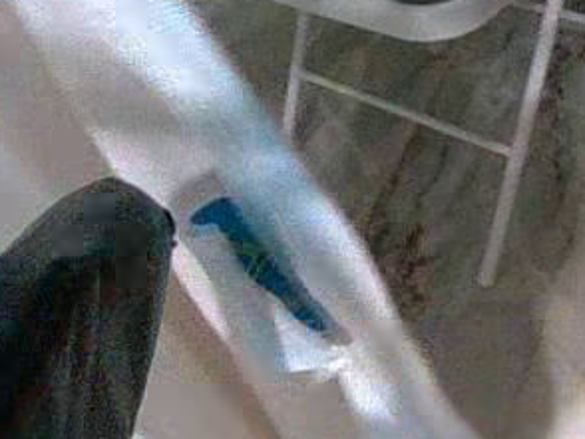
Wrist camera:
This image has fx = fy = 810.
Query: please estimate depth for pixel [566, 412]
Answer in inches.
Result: 34.6 in
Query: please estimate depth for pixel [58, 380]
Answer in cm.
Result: 7.1 cm
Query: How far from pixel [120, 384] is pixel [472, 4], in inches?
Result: 31.6 in
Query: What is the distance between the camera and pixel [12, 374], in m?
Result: 0.066 m
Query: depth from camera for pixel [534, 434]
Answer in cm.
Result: 87.4 cm
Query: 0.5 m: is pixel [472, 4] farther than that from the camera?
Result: yes
